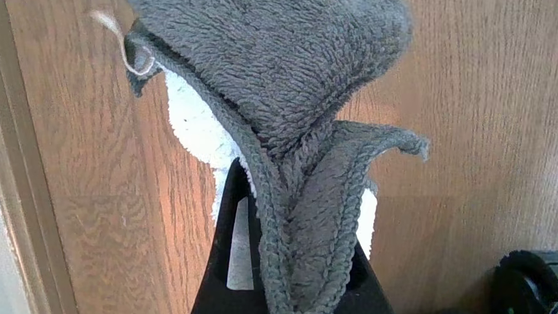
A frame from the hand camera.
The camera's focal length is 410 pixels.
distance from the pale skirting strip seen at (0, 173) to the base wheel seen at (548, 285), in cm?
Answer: 58.4 centimetres
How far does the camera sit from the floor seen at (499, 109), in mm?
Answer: 469 millimetres
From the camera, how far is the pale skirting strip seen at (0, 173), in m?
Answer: 0.405 metres
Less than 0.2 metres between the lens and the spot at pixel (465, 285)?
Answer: no
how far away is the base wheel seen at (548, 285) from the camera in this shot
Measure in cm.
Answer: 43.7 centimetres
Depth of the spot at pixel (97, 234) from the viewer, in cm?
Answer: 50.8 centimetres
